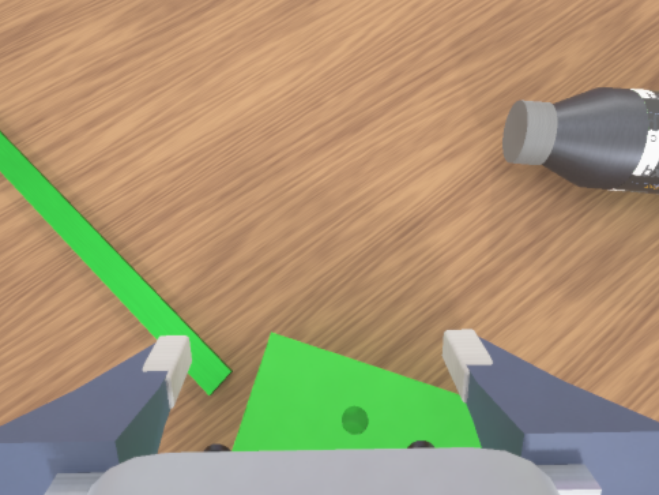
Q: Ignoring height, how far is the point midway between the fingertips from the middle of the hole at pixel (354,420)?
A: 3 cm
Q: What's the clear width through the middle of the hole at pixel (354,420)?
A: 1 cm
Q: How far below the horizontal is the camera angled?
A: 77 deg
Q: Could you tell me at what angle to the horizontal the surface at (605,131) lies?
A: 32 deg
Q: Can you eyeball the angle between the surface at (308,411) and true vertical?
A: 90 deg
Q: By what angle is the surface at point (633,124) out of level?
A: 12 deg
